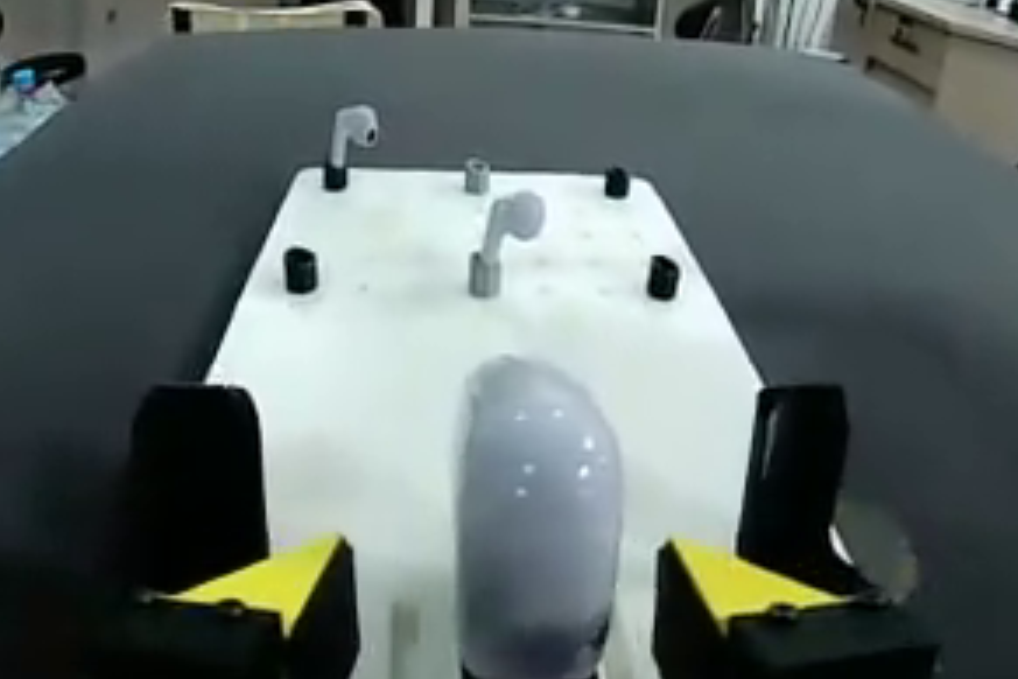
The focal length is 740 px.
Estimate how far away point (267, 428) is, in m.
0.18
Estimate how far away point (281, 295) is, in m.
0.23
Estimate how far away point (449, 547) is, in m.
0.15
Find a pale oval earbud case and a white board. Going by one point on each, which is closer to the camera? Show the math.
Pale oval earbud case: pixel (536, 516), depth ~ 9.1 cm
White board: pixel (404, 362), depth ~ 20.7 cm
Depths: 9.1 < 20.7
Closer: pale oval earbud case
